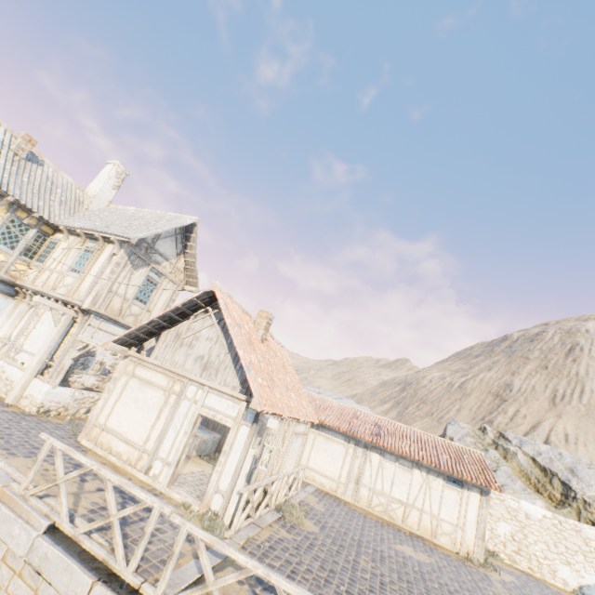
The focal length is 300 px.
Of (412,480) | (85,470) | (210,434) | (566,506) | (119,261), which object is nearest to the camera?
(85,470)

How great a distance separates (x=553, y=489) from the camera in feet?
60.0

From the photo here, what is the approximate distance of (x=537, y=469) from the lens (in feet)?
65.5

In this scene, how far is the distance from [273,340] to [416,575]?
958 cm

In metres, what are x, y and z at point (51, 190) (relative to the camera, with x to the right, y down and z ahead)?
(-11.85, -5.17, 14.34)

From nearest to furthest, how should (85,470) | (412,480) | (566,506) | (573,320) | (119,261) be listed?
(85,470), (119,261), (412,480), (566,506), (573,320)

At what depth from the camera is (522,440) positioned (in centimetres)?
2269

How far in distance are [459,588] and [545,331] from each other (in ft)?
263

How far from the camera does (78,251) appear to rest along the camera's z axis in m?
12.9

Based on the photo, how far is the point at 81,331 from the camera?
11.8m

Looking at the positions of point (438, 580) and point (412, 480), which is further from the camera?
point (412, 480)

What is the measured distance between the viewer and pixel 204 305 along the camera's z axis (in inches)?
401

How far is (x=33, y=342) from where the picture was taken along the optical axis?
12164 mm

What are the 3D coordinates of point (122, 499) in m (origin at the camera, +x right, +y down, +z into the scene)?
(-4.18, 4.82, 7.09)

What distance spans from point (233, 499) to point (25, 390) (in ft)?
29.9

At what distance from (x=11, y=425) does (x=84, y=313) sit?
14.6 ft

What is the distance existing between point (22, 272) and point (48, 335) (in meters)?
4.06

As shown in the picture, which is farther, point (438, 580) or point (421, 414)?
point (421, 414)

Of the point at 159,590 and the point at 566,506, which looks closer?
the point at 159,590

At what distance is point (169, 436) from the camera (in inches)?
352

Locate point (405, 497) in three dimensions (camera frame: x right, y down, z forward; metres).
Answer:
(5.20, 9.62, 14.28)

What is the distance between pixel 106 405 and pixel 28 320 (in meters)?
6.43

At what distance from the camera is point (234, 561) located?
627 cm
